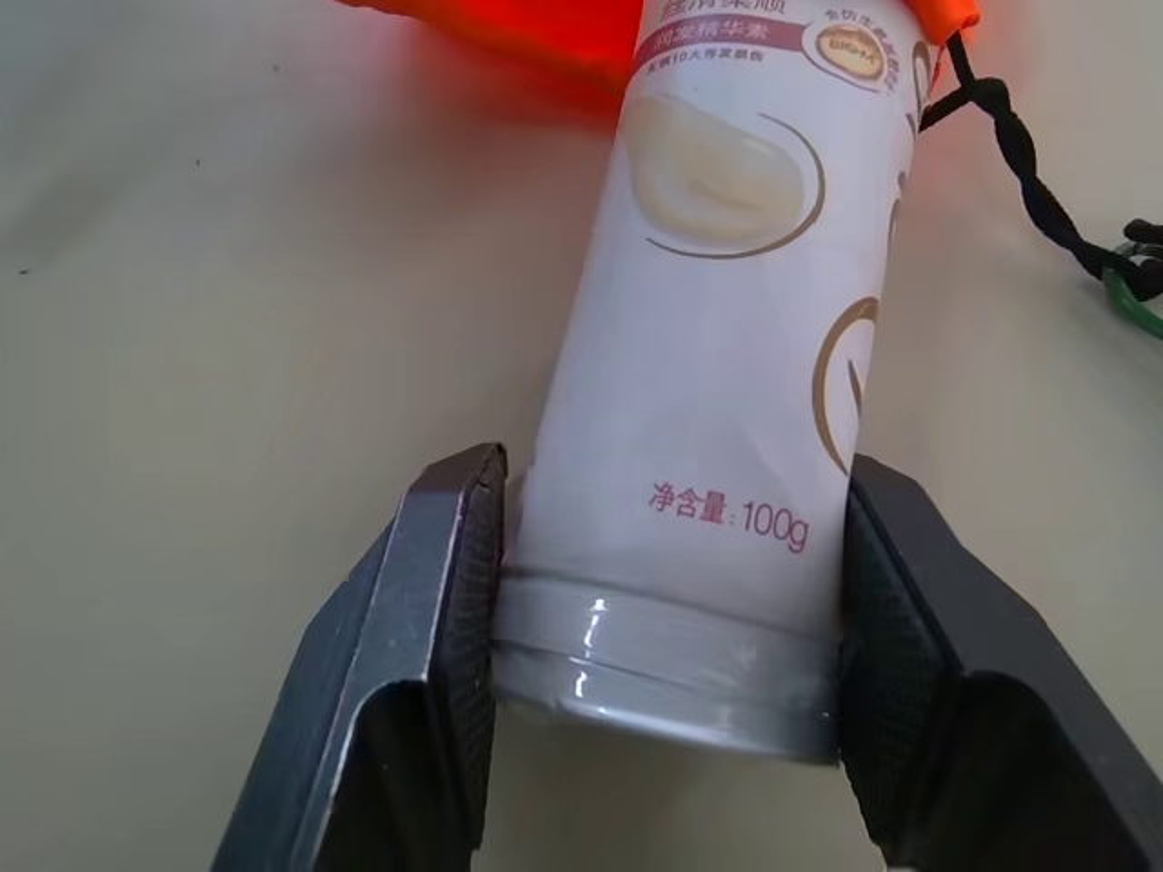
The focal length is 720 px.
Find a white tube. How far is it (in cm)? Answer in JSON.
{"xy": [667, 607], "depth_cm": 7.1}
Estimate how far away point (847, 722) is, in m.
0.07
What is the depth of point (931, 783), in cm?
6.3
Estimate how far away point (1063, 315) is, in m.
0.13
